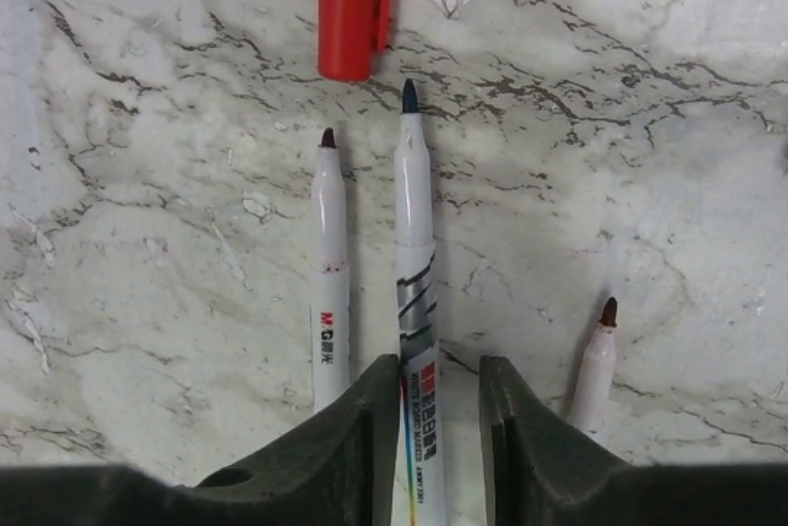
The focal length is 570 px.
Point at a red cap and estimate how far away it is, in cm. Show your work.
Location: (355, 5)
Endpoints: (317, 13), (391, 13)
Apparent size = 391 - 317 = 74 px
True size: about 1.5 cm
Depth = focal length * true size / apparent size = 570 * 1.5 / 74 = 11.6 cm
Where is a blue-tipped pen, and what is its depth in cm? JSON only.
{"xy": [416, 309], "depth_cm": 13.9}
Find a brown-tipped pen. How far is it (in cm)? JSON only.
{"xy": [594, 365], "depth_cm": 14.1}
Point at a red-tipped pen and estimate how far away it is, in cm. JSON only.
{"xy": [330, 286], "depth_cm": 14.1}
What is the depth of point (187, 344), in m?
0.165
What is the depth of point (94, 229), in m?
0.153
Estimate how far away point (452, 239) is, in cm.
14.0
